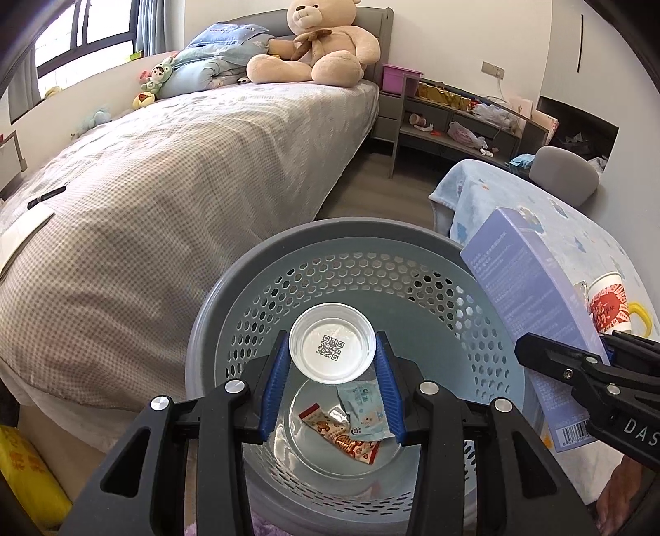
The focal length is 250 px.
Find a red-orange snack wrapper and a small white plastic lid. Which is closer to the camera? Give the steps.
Red-orange snack wrapper: pixel (333, 430), depth: about 31.5 cm
Small white plastic lid: pixel (331, 339), depth: about 12.3 cm
Depths: 12.3 < 31.5
Answer: small white plastic lid
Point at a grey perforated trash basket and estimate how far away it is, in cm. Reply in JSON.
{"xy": [406, 276], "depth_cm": 26.7}
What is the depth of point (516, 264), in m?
0.110
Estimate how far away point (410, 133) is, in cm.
108.0
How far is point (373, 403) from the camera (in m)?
0.330
